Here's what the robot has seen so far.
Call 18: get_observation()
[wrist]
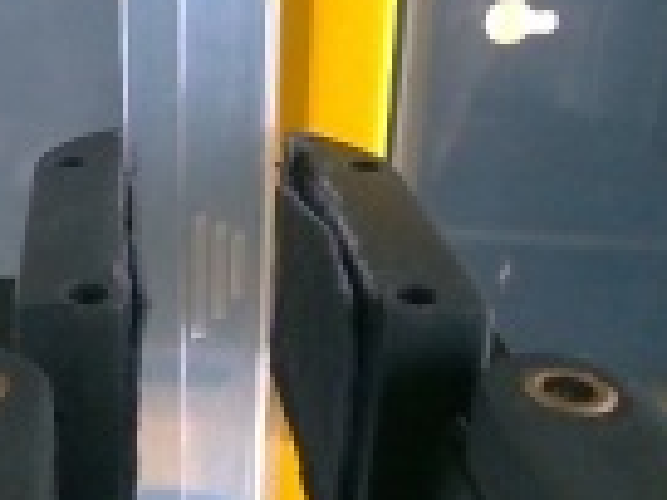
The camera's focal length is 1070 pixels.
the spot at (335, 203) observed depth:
0.10 metres.
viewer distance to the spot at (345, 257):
0.09 metres.
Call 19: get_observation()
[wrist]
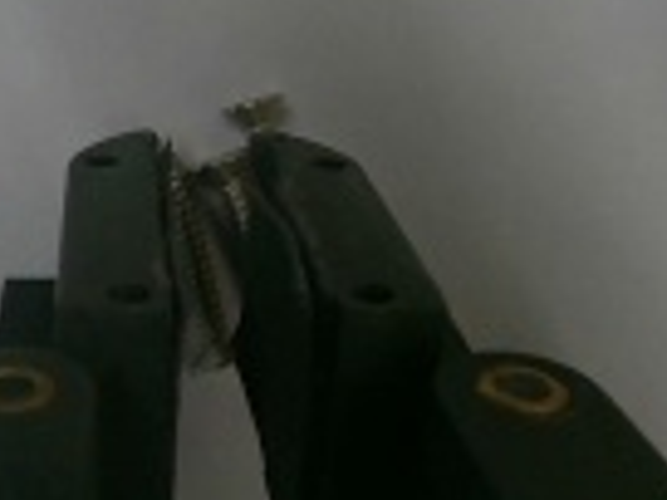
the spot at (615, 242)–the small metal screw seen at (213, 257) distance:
0.05 metres.
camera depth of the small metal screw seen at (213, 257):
0.10 metres.
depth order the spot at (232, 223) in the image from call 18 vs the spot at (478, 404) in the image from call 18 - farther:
The spot at (232, 223) in the image from call 18.
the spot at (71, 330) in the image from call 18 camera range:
0.08 metres.
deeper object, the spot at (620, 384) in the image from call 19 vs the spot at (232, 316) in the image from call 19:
The spot at (620, 384) in the image from call 19.
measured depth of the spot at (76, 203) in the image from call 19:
0.09 metres.
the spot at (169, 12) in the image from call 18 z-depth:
0.09 metres.
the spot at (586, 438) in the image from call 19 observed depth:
0.07 metres.
